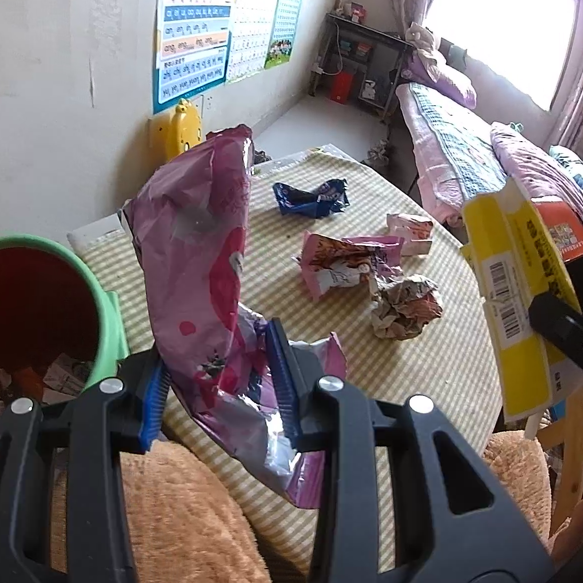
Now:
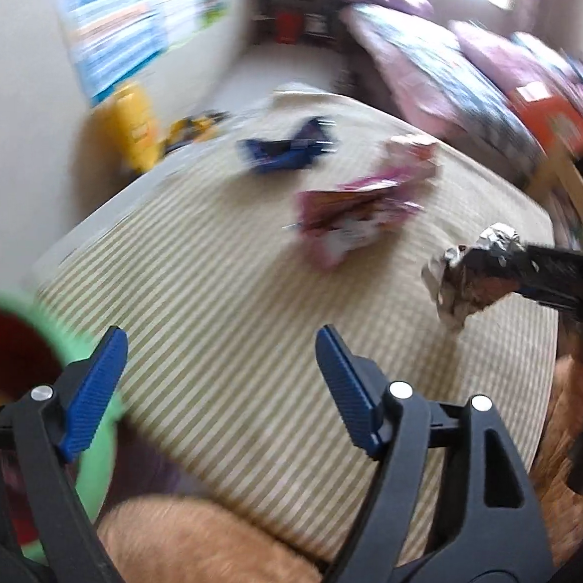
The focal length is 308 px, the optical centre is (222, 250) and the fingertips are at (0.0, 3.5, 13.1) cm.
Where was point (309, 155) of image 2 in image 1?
[328, 210]
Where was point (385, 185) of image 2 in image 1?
[377, 247]
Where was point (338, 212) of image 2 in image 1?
[334, 257]
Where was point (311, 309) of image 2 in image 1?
[292, 322]
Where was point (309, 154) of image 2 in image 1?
[328, 209]
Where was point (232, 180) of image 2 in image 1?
[256, 212]
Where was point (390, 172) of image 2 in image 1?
[383, 237]
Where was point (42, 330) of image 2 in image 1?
[81, 279]
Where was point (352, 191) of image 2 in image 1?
[348, 243]
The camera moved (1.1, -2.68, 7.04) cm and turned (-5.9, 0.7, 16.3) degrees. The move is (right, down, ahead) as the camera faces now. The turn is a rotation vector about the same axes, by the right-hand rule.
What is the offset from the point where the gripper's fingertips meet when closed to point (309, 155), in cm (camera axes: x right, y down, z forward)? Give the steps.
In image 1: (328, 210)
Lens distortion: small
Without the rotation = (328, 210) rotated by (5.9, -0.7, -16.3) degrees = (306, 149)
Disparity in y = 149 - 155 = -6 px, too small to triangulate
Depth: about 32.7 cm
Right of the camera: about 9.8 cm
Down from the camera: about -10.7 cm
Offset = (right, down, depth) - fingertips = (9.8, -10.7, 32.7) - (0.0, 3.5, 13.1) = (9.8, -14.2, 19.6) cm
Between the fingers? no
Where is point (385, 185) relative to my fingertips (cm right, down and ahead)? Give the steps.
In image 1: (377, 247)
Lens distortion: too large to triangulate
Depth: about 24.9 cm
Right of the camera: about 14.9 cm
Down from the camera: about -5.9 cm
Offset = (right, down, depth) - fingertips = (14.9, -5.9, 24.9) - (0.0, 3.5, 13.1) = (14.9, -9.4, 11.8) cm
Between the fingers? no
